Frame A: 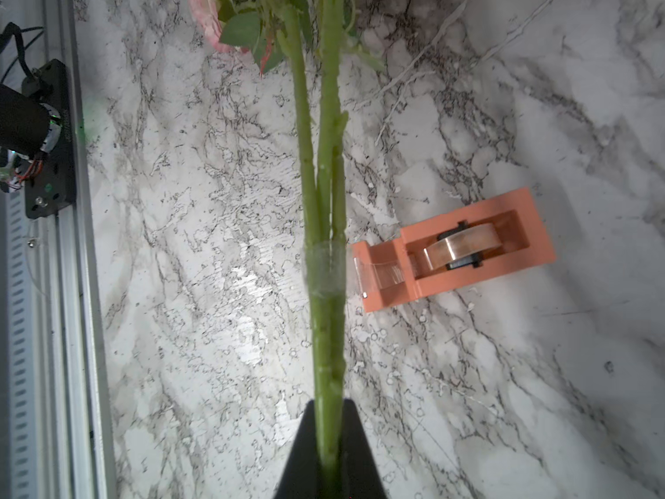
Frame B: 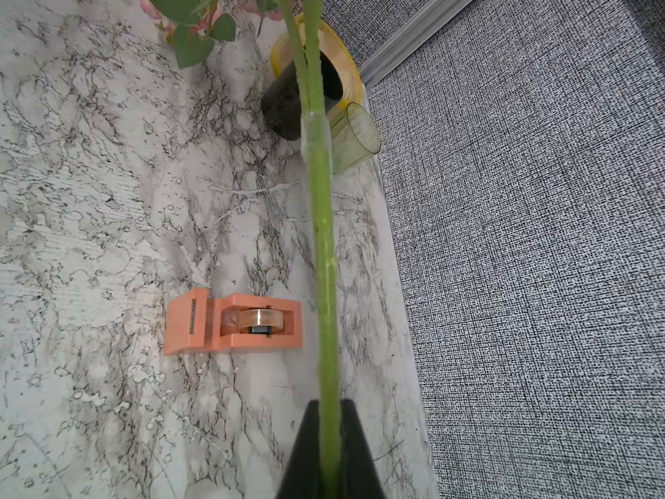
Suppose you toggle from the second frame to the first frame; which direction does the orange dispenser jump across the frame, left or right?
Right.
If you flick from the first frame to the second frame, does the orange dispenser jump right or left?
Left.
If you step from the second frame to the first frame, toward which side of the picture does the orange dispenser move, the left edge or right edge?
Right edge.
